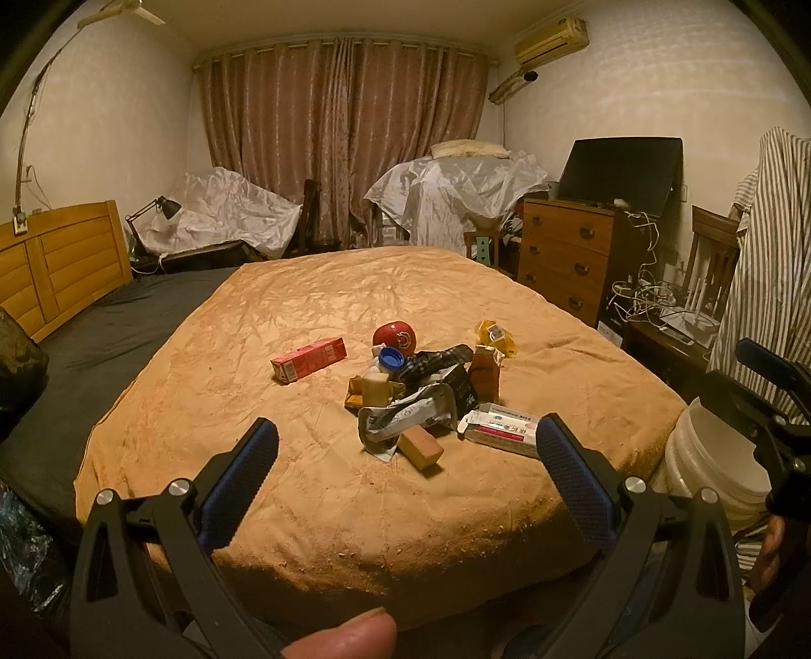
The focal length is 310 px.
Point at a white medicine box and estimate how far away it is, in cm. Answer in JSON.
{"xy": [502, 428], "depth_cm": 35.5}
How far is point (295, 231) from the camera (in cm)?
209.8
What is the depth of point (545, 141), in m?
1.901
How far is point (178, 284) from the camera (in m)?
1.122
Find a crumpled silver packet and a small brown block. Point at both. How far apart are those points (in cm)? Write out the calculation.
Crumpled silver packet: pixel (406, 420), depth ≈ 36.8 cm
Small brown block: pixel (418, 448), depth ≈ 32.8 cm
Difference across the image ≈ 2.5 cm
Depth difference = 36.8 − 32.8 = 4.0 cm
Distance = √(difference across the image² + depth difference²) = √(2.5² + 4.0²) = 4.7 cm
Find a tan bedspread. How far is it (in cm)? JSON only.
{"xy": [314, 486], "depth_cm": 30.8}
